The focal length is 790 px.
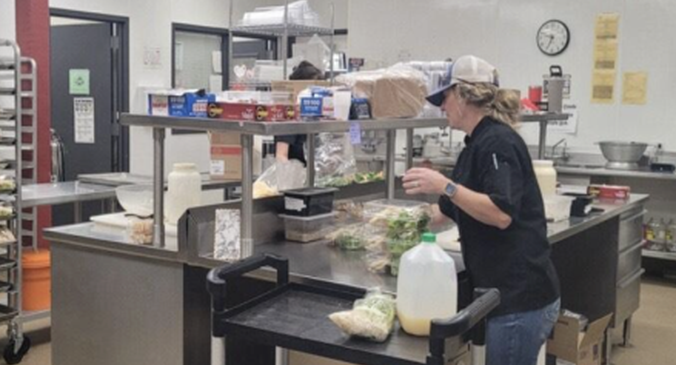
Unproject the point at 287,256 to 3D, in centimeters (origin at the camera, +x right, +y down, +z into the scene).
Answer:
(-17, 25, 271)

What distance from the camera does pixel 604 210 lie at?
3954mm

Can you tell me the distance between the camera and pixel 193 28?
7.65m

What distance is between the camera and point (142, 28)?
23.3ft

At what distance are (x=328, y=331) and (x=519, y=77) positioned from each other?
18.7ft

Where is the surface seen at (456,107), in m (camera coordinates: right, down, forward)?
(0.38, -0.24, 2.55)

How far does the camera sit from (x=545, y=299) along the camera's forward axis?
2463 millimetres

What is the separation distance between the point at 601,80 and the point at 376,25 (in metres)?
2.34

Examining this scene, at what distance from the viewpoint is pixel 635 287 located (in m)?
4.68

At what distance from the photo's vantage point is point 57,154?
243 inches

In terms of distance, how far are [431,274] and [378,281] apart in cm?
52

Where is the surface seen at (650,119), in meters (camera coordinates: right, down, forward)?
(2.57, -0.52, 6.60)

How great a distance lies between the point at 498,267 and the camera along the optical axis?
242 cm

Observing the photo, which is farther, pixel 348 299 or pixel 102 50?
pixel 102 50

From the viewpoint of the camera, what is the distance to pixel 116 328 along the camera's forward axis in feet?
9.80

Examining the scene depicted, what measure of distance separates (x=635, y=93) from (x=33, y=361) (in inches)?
199

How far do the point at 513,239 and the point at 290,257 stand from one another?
75 centimetres

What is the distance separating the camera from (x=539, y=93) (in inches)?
169

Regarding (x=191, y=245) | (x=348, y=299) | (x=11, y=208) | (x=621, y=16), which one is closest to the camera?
(x=348, y=299)

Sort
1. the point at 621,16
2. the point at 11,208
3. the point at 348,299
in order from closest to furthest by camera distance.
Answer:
the point at 348,299
the point at 11,208
the point at 621,16

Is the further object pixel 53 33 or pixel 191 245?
pixel 53 33

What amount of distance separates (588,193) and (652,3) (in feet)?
9.57
